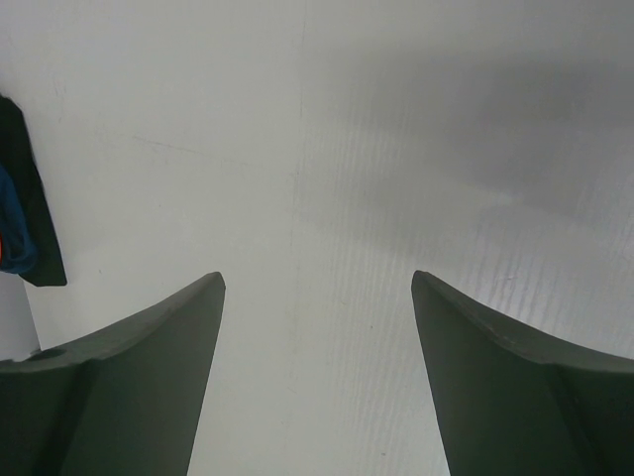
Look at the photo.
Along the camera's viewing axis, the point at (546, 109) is 16.2 cm out.
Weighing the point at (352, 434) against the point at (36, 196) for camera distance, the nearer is the point at (352, 434).
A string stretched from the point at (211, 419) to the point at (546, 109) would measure 40.0 cm.
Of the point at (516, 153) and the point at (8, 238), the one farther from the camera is the point at (8, 238).
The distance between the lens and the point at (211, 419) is 40.3 cm.
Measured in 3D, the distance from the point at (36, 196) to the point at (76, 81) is 19.1 cm.
